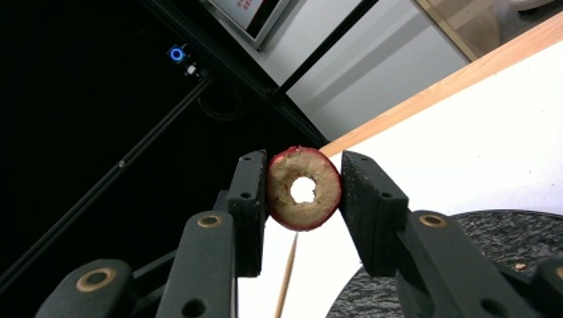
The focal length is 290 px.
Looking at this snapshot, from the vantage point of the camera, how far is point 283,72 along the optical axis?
1652 millimetres

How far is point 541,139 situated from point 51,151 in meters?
1.352

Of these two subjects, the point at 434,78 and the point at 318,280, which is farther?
the point at 434,78

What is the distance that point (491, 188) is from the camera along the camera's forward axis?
210 millimetres

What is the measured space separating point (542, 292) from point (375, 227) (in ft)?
0.110

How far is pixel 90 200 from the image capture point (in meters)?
1.055

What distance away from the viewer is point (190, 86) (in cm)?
141.8

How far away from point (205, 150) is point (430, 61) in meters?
1.126

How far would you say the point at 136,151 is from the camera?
118.9 cm

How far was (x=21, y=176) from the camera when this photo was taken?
3.305 ft

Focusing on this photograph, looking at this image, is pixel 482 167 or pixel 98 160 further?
pixel 98 160

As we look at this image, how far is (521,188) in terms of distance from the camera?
0.630 feet

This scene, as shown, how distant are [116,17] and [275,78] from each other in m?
0.839

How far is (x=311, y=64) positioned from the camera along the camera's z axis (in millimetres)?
1246

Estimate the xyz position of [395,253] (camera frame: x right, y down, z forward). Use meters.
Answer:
(0.029, 0.025, 0.074)

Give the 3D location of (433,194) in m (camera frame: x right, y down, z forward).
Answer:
(0.135, 0.031, 0.254)
